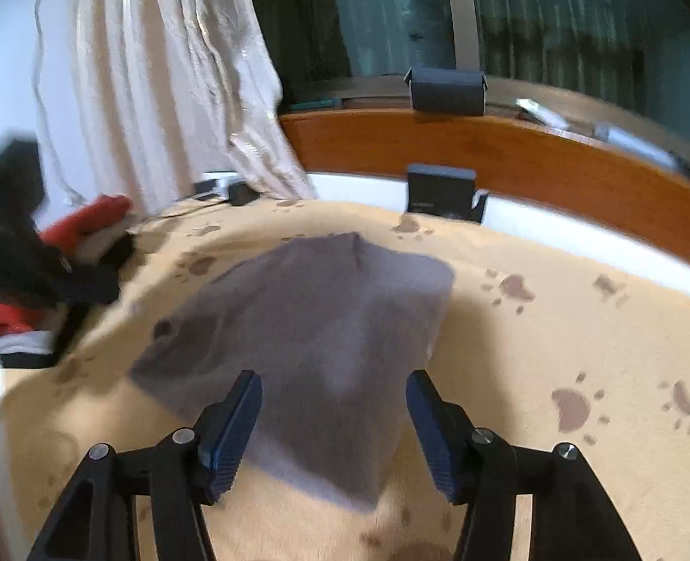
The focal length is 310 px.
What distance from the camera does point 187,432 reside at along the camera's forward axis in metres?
0.072

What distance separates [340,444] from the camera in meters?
0.167

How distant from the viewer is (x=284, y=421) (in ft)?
0.592

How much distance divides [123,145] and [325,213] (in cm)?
76.7

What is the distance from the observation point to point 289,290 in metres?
0.288

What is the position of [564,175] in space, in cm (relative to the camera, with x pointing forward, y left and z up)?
(30.8, -28.8, 14.1)

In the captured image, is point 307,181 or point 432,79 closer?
point 432,79

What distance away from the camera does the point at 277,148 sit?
1.675 ft

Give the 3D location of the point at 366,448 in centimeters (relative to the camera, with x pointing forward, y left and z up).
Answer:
(16.4, -1.3, -10.0)

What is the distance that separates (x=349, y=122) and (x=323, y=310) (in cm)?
33.2

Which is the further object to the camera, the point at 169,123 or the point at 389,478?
the point at 169,123

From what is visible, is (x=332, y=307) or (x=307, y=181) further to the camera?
(x=307, y=181)

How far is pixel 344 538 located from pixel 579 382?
8.35 inches

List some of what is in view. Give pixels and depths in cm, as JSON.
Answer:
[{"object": "grey folded garment", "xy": [319, 324], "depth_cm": 24.9}, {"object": "wooden headboard", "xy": [528, 165], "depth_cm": 33.2}, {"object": "pale curtain", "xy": [170, 70], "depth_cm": 54.7}, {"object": "black box", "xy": [439, 192], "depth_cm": 40.7}]

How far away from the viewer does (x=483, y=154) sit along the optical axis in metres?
0.360

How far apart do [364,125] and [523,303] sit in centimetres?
34.1

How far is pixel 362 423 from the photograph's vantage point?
177 millimetres

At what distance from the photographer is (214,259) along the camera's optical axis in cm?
39.8
